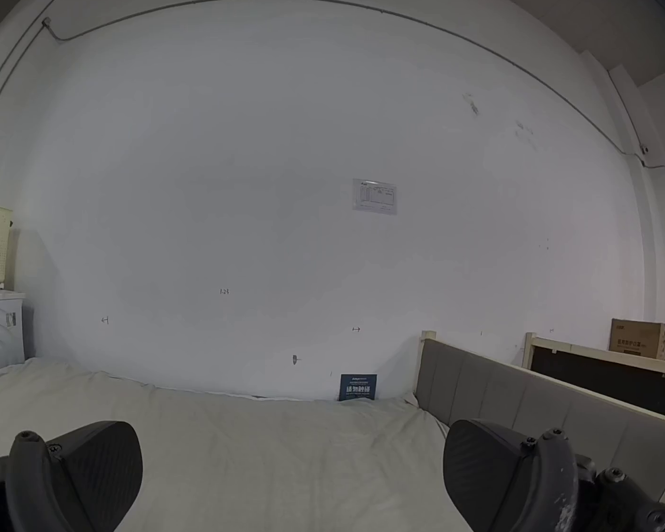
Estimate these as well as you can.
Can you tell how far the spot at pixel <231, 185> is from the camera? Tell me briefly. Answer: 1.167 metres, roughly.
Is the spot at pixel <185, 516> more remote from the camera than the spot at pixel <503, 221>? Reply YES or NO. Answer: NO.
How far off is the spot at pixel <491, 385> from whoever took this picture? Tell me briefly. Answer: The spot at pixel <491, 385> sits about 0.670 metres away.
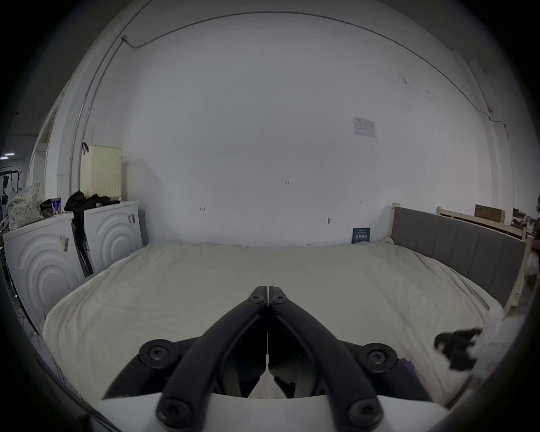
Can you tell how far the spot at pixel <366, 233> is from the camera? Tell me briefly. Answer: 1.187 metres, roughly.
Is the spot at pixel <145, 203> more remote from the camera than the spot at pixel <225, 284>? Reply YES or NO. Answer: YES.
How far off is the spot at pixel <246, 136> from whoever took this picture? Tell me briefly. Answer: The spot at pixel <246, 136> sits about 1.077 metres away.
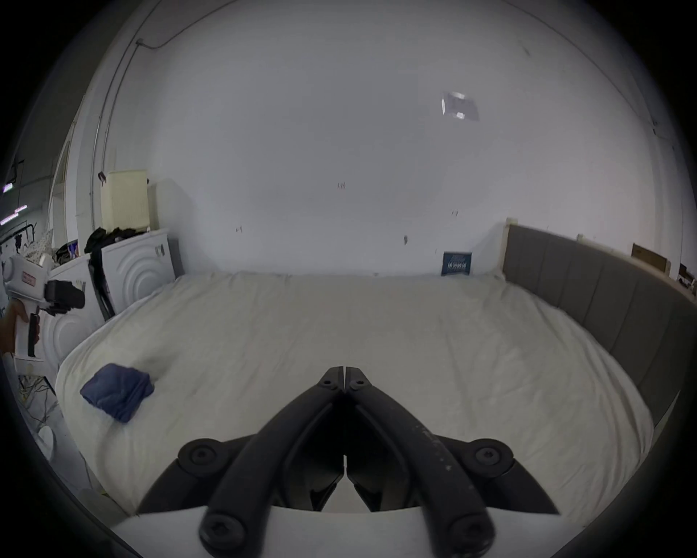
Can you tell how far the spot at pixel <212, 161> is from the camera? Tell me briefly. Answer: 0.984 metres, roughly.
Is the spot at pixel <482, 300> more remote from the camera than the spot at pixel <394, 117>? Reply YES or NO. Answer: NO.
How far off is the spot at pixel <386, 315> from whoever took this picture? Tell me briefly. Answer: The spot at pixel <386, 315> sits about 0.650 metres away.
